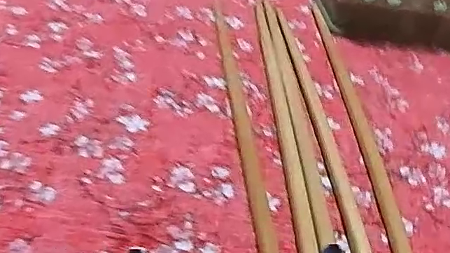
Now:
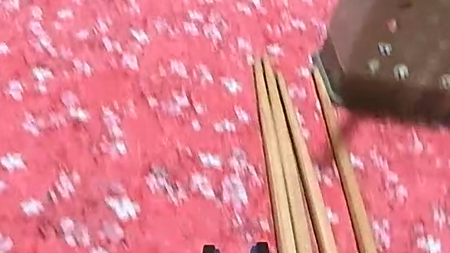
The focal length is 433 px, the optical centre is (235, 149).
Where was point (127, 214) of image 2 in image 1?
[137, 128]
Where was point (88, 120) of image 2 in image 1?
[101, 58]
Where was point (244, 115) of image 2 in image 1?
[247, 46]
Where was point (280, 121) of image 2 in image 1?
[281, 48]
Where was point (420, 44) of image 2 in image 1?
out of view
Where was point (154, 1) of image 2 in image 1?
out of view
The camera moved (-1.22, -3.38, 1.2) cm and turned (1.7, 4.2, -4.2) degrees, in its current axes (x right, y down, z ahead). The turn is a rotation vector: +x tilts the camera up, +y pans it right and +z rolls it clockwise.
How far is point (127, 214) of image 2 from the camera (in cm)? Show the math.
In image 1: (137, 128)
Lens distortion: small
Corrected for the turn = (137, 128) rotated by (-1.7, -4.2, 4.2) degrees = (105, 132)
Disparity in y = 132 - 214 = -82 px
Pixels from centre = 132 - 149 = -17 px
Depth = (focal length * move down - pixels from centre * move ahead) / disparity = (433 * (-3.38) - (-17) * 1.2) / (-82) = (-1463.54 - (-20.4)) / (-82) = -1443.14 / (-82) = 17.6 cm
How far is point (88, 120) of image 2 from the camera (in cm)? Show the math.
In image 1: (101, 58)
Lens distortion: too large to triangulate
Depth ≈ 20.4 cm
